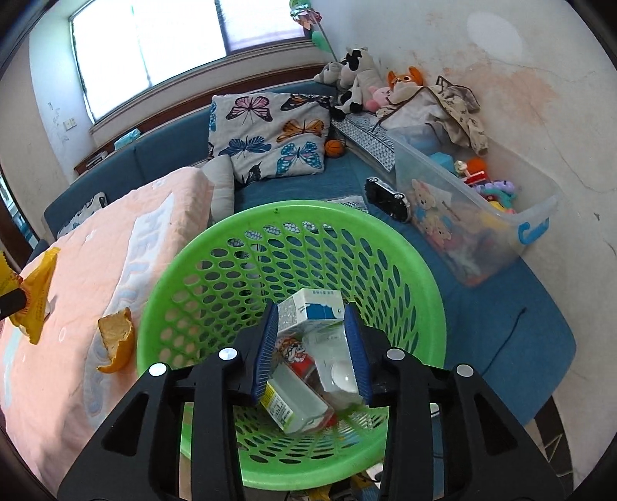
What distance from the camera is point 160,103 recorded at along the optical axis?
1327 mm

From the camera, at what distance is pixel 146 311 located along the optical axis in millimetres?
184

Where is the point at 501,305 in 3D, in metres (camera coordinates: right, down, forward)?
(0.450, 0.134, 0.416)

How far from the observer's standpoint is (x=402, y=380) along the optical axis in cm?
6.2

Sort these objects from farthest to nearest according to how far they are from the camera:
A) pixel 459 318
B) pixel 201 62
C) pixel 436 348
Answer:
pixel 201 62 → pixel 459 318 → pixel 436 348

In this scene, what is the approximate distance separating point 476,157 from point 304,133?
0.735 meters

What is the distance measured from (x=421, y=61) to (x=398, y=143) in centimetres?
49.1

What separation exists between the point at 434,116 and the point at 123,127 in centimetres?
215.6

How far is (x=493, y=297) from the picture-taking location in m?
0.434

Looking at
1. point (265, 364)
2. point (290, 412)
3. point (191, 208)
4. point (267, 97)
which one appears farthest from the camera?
point (267, 97)

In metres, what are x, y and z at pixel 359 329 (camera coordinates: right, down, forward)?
(0.021, 0.034, 0.095)

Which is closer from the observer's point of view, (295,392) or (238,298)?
(295,392)

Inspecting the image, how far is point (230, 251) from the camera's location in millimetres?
271

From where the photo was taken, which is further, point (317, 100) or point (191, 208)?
point (317, 100)

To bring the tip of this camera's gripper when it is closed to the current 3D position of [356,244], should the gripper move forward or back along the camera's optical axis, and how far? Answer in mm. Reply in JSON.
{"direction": "forward", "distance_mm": 120}

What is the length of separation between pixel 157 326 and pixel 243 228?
0.478 ft

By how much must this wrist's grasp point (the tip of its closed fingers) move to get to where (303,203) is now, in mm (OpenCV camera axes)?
(-9, -86, 130)

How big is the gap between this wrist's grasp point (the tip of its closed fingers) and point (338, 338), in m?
0.220

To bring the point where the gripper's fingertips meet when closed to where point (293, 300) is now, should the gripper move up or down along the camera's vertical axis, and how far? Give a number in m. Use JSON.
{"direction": "down", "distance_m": 0.029}

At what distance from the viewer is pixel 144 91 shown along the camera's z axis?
1245 mm

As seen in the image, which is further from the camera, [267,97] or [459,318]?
[267,97]

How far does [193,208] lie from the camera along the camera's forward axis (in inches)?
14.15

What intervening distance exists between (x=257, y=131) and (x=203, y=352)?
97.8cm

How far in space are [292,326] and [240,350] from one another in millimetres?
221

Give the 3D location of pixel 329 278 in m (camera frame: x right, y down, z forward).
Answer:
(0.024, 0.040, 0.317)

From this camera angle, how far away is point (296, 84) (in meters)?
1.017

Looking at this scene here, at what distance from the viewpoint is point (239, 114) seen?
931mm
